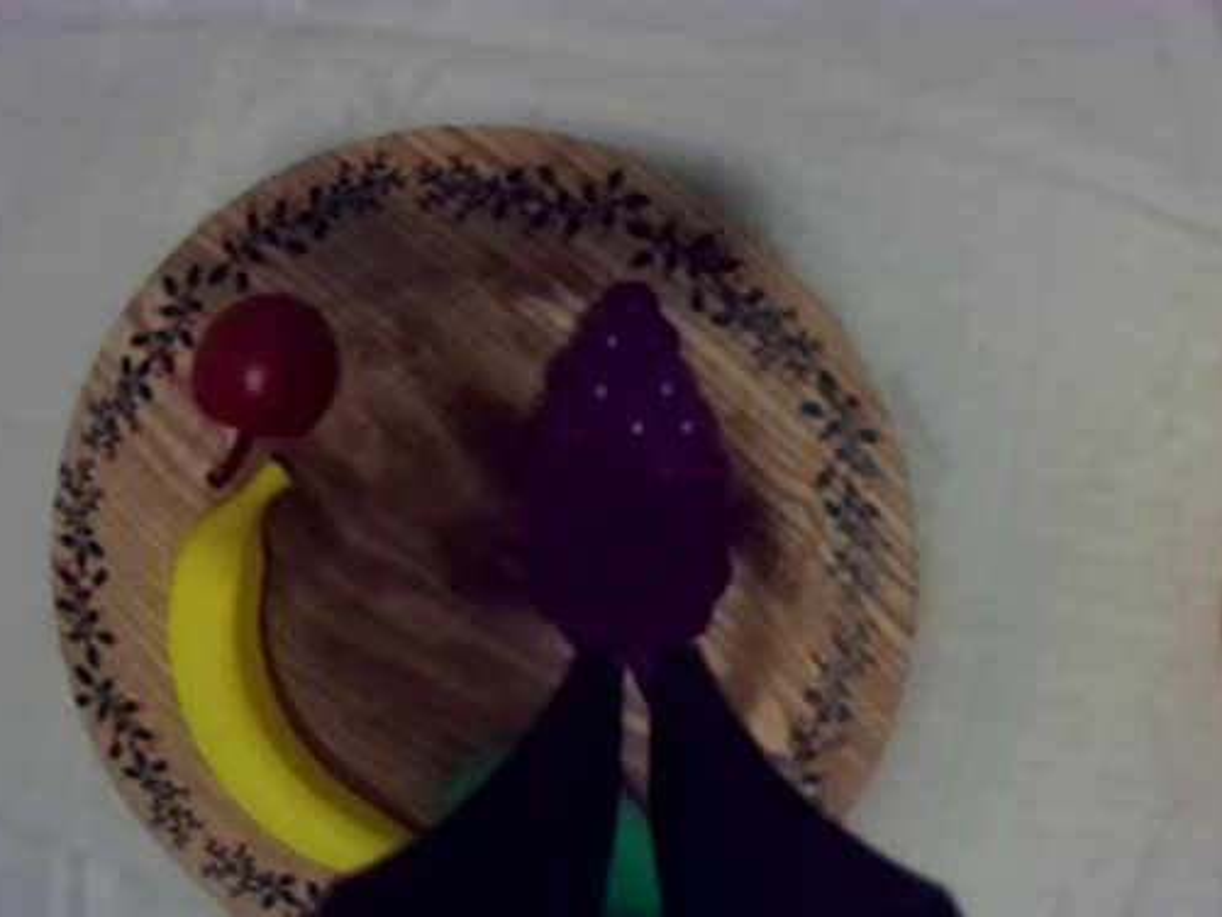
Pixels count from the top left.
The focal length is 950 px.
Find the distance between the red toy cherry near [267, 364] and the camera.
Roughly 10.4 in from the viewpoint.
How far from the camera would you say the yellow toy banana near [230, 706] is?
About 10.6 in.
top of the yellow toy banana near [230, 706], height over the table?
It reaches 1.4 in.
